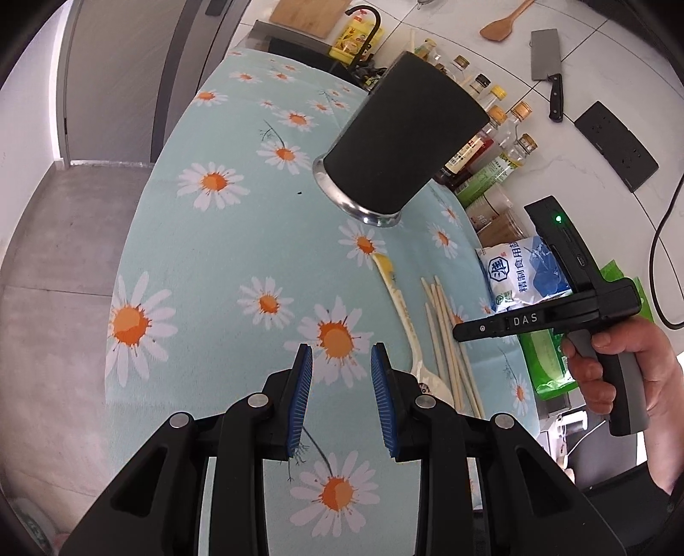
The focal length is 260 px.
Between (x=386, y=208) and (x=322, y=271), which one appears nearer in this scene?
(x=322, y=271)

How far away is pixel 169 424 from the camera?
0.062 meters

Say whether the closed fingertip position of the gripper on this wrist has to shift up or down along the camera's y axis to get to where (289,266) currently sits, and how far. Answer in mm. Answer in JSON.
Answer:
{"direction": "up", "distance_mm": 49}

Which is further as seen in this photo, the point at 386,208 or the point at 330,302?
the point at 386,208

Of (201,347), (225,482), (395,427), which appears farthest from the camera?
(201,347)

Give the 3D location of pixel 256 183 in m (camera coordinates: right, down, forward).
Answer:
(-0.077, -0.091, 0.213)

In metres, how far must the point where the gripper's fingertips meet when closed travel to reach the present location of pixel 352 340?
0.058

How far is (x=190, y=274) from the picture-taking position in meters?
0.146

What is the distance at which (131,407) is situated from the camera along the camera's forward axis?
0.092 m

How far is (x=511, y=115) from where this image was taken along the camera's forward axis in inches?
13.94

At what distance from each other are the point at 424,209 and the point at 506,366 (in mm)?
248

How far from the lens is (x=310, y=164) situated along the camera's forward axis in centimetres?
27.0

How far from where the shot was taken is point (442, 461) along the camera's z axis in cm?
5.2

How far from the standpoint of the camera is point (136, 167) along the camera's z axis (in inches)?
40.87

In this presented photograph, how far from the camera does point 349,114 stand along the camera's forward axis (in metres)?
0.425

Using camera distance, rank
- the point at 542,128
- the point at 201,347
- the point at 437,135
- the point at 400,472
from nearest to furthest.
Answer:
1. the point at 201,347
2. the point at 400,472
3. the point at 437,135
4. the point at 542,128

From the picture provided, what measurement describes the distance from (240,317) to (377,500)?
0.151 metres

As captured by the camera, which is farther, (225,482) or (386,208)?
(386,208)

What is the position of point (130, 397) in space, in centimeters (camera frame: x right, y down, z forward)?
(-11.1, 5.8, 9.4)

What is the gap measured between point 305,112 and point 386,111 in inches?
8.28

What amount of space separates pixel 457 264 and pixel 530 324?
7.28 inches

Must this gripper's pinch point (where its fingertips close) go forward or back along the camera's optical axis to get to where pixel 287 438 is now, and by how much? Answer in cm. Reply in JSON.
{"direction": "back", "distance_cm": 6.3}

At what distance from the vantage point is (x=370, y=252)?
0.246m

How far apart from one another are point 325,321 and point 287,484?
112mm

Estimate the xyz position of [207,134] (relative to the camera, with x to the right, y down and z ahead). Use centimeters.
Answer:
(-14.0, -15.6, 21.2)

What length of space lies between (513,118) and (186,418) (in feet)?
1.960

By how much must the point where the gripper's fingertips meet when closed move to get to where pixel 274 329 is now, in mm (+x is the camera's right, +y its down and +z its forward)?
(-43, -7, 31)
